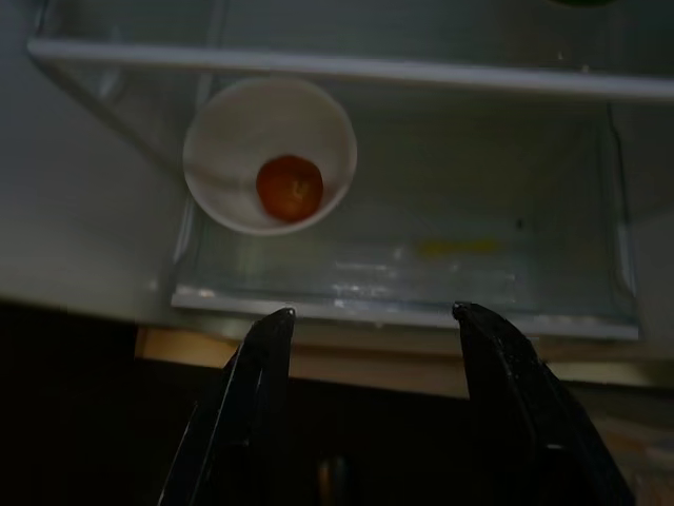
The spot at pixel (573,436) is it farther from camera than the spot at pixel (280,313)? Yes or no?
no

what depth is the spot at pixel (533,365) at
I'd say 7.8 cm.

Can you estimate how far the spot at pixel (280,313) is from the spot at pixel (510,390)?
approx 5.3 cm

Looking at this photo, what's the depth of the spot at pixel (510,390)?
Approximately 7.6 cm.

